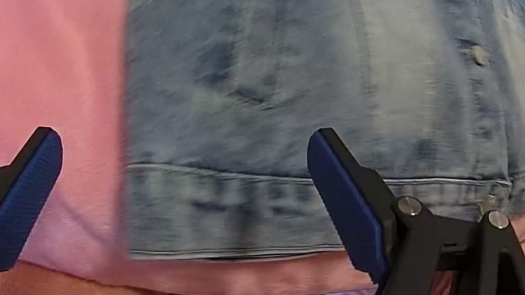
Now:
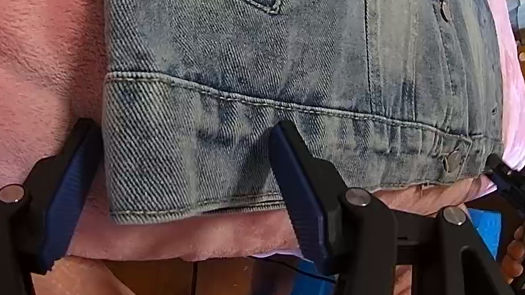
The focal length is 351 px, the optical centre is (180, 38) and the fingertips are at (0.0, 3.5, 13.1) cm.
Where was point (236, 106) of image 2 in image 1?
[233, 182]
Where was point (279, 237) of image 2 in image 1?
[303, 283]
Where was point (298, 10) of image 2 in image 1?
[291, 101]
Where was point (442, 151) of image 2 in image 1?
[475, 198]
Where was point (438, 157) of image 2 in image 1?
[471, 204]
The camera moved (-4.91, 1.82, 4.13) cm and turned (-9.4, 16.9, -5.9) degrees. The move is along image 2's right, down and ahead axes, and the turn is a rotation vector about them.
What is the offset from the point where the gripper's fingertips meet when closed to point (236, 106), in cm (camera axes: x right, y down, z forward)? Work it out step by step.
In image 1: (233, 182)
Lens distortion: noticeable, but triangulation still works here
Corrected for the turn = (233, 182) rotated by (9.4, -16.9, 5.9) degrees = (117, 118)
Parallax in x = 117 − 236 = -119 px
Pixels from centre = 117 − 180 = -63 px
Depth = (focal length × move right − pixels from centre × move ahead) / parallax = (351 × (-4.91) − (-63) × 4.13) / (-119) = (-1723.41 − (-260.19)) / (-119) = -1463.22 / (-119) = 12.3 cm
Right of the camera = (x − centre x) × depth / focal length = (236 − 180) × 12.3 / 351 = 2.0 cm
Down from the camera = (y − centre y) × depth / focal length = (106 − 38) × 12.3 / 351 = 2.4 cm
Offset = (right, down, depth) − fingertips = (2.0, 2.4, 12.3) − (0.0, 3.5, 13.1) = (2.0, -1.1, -0.8) cm
Between the fingers? maybe
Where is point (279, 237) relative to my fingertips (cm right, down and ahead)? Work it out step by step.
In image 1: (303, 283)
Lens distortion: too large to triangulate
Estimated depth ≈ 15.6 cm
Right of the camera ≈ 5.1 cm
Down from the camera ≈ 10.3 cm
Offset = (right, down, depth) − fingertips = (5.1, 10.3, 15.6) − (0.0, 3.5, 13.1) = (5.1, 6.8, 2.5) cm
Between the fingers? no
